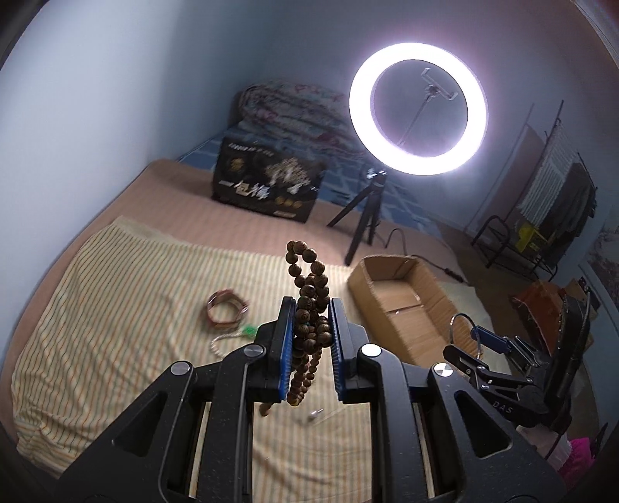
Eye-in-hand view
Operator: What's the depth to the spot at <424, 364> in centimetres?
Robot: 33.4
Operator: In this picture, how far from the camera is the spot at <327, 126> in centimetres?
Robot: 110.2
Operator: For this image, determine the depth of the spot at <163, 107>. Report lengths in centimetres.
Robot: 46.4
